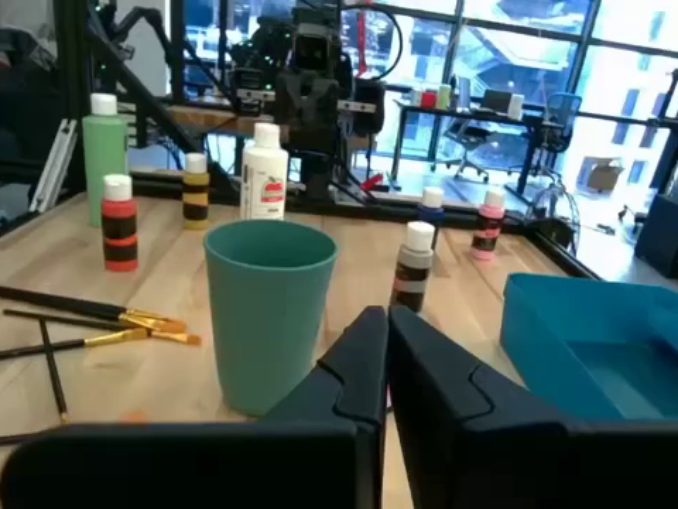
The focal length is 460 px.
Going to the cup and then back again, does the gripper move rightward first, in the camera's view? Answer: No
Sliding the cup straight sideways in the image until it meets the thin paintbrush handle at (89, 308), which direction would it travel: left or right? Answer: Left
From the middle of the image, which direction, right or left, should a sideways sweep go so that it meets the thin paintbrush handle on its way to the border? Answer: Left
